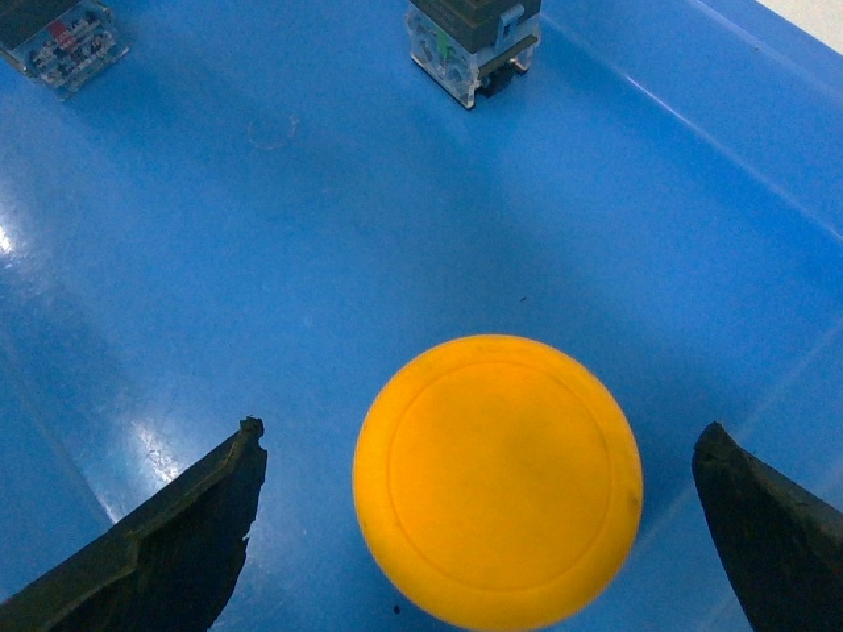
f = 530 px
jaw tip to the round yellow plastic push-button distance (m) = 0.034
